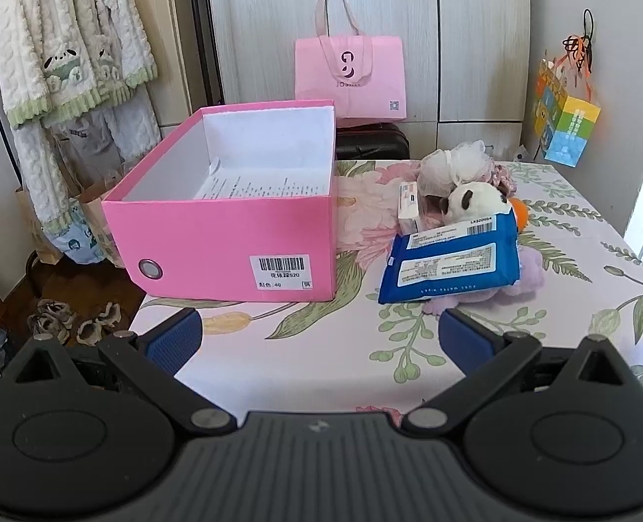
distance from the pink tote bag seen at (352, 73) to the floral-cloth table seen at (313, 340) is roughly 0.886 m
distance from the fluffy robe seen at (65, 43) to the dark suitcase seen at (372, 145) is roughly 0.927 m
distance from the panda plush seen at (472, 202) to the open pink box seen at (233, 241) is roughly 0.235 m
